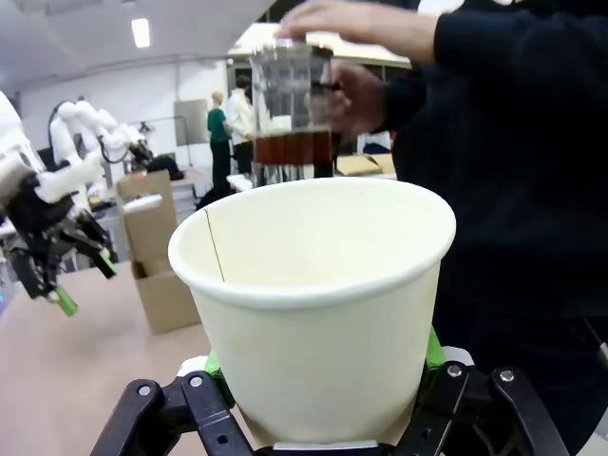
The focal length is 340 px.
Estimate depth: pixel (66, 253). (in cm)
approx. 37 cm
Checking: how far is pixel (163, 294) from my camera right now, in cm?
approx. 46 cm
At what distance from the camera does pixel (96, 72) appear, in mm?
approx. 4745 mm
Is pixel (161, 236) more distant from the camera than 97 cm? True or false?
false
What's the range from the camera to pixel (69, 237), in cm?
approx. 37 cm
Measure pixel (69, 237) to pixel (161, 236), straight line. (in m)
approx. 0.17 m
